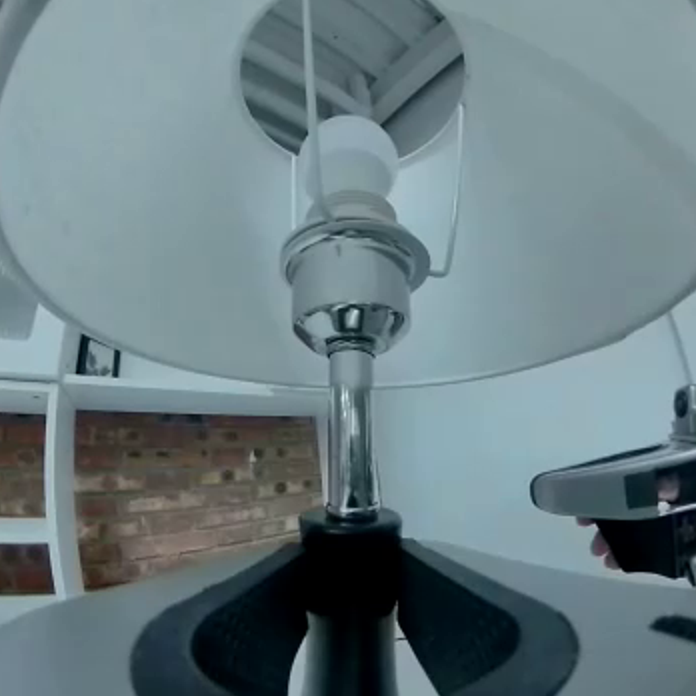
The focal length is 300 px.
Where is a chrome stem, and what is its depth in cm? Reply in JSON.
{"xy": [353, 475], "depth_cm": 9.9}
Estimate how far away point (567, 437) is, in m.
0.67
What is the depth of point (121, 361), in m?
0.66
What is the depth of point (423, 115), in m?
1.07
